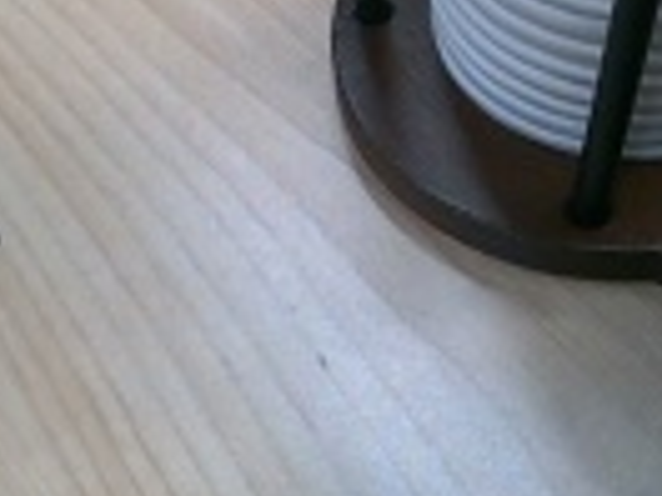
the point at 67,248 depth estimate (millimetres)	218
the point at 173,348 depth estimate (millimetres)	205
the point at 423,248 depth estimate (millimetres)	213
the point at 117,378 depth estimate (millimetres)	202
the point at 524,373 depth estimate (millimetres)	197
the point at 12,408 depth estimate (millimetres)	200
